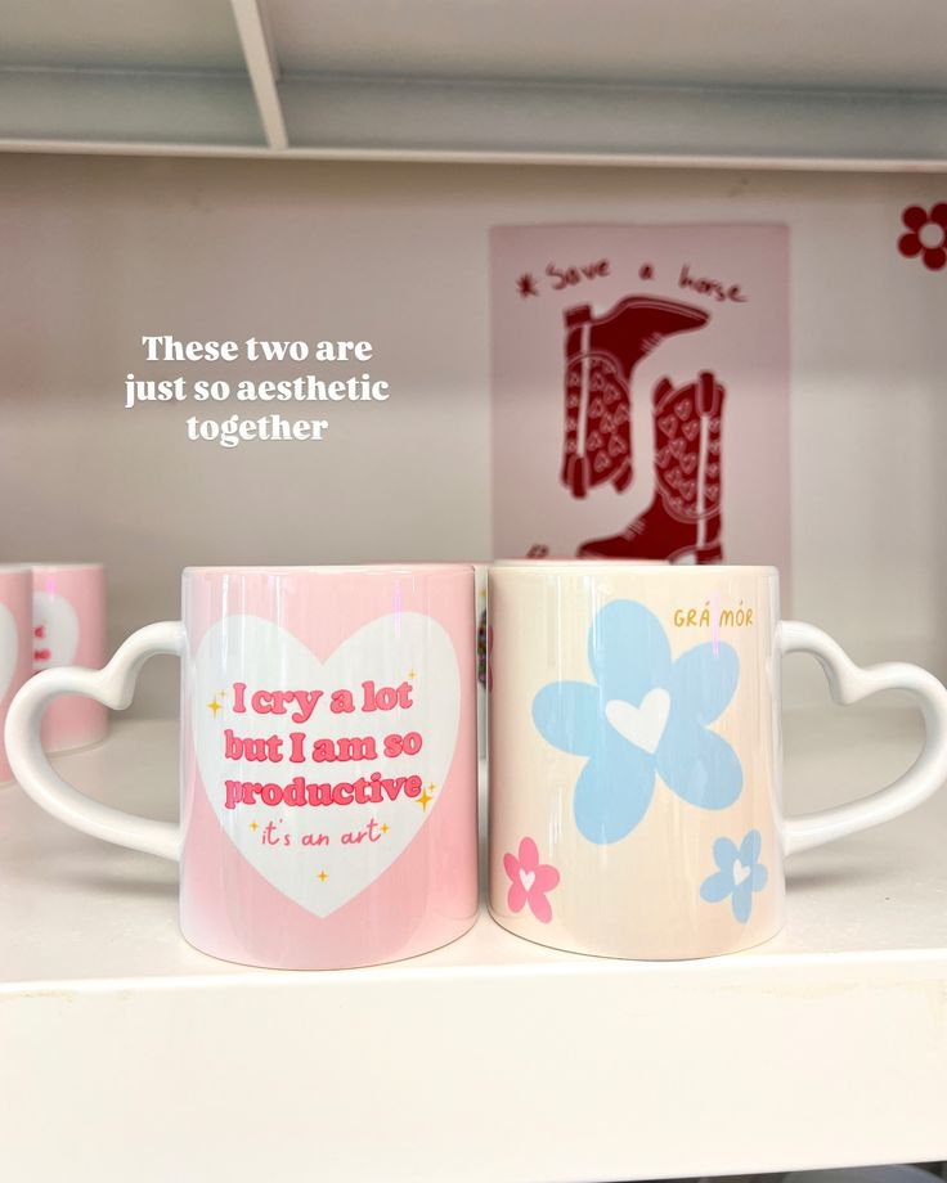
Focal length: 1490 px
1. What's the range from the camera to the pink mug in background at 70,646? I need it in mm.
772 mm
